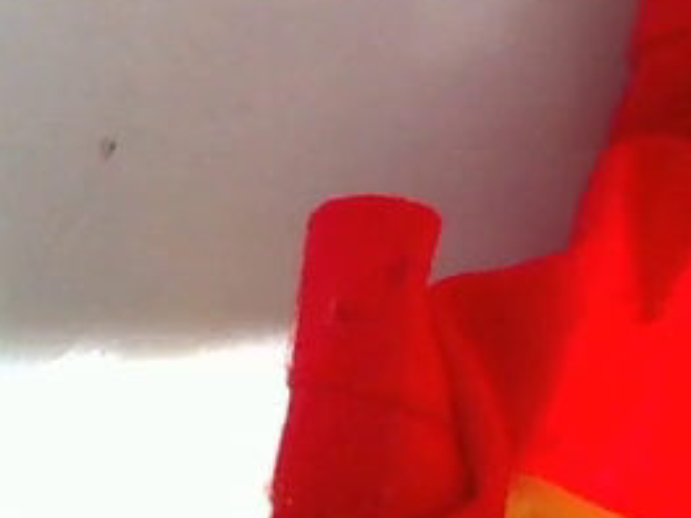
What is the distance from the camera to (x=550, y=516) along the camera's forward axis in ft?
0.27

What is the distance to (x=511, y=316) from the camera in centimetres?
10.6

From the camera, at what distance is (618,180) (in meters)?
0.11

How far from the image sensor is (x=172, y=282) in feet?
0.36

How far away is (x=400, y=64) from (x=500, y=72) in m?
0.01

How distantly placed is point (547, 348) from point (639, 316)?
0.043 ft

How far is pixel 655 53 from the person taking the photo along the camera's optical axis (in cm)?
10.6

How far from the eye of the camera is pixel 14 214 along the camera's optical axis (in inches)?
4.09

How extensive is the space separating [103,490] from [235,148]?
42mm

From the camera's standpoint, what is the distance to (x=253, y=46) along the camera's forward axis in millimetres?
100

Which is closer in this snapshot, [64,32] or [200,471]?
[64,32]

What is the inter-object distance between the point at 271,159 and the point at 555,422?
0.134 feet

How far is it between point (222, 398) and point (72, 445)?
0.02m

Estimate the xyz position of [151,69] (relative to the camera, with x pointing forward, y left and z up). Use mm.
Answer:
(100, 19, 18)

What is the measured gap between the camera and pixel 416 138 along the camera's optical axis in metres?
0.11

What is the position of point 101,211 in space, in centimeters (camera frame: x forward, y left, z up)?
(10.5, 2.4, 0.5)

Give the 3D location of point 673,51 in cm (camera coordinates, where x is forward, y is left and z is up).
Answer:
(10.5, -3.5, 2.2)

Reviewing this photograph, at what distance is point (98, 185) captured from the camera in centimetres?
10.4

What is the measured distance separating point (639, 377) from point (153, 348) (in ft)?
0.17
